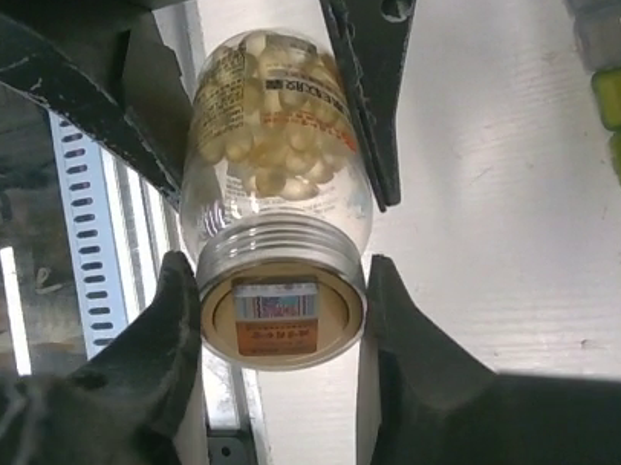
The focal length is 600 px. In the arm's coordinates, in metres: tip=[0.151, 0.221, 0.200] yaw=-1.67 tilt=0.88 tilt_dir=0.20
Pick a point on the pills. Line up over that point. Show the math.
Pills: pixel (269, 152)
Spot straight below the gripper: (294, 265)
Offset right in the image ≈ -0.004 m
Offset up in the image ≈ 0.029 m
Image right, in the arm's axes = (cos(yaw), sin(yaw)) = (cos(-1.67), sin(-1.67)) = (-0.099, -0.995)
Image up, in the arm's axes = (-sin(yaw), cos(yaw)) = (0.995, -0.099)
Move = offset right × image right + offset up × image up = -0.004 × (-0.099, -0.995) + 0.029 × (0.995, -0.099) = (0.029, 0.001) m
New position = tip + move = (0.151, 0.221) + (0.029, 0.001) = (0.180, 0.222) m
Distance to move = √(0.029² + 0.001²) = 0.029 m
Lined up already (within 0.02 m)? 0.029 ≥ 0.02, so no
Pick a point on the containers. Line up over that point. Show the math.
Containers: pixel (618, 25)
Spot straight below the gripper: (294, 265)
Offset right in the image ≈ 0.094 m
Offset up in the image ≈ 0.089 m
Image right, in the arm's axes = (cos(yaw), sin(yaw)) = (cos(-1.67), sin(-1.67)) = (-0.099, -0.995)
Image up, in the arm's axes = (-sin(yaw), cos(yaw)) = (0.995, -0.099)
Move = offset right × image right + offset up × image up = 0.094 × (-0.099, -0.995) + 0.089 × (0.995, -0.099) = (0.079, -0.102) m
New position = tip + move = (0.151, 0.221) + (0.079, -0.102) = (0.230, 0.119) m
Distance to move = √(0.079² + (-0.102)²) = 0.129 m
Lined up already (within 0.02 m)? 0.129 ≥ 0.02, so no
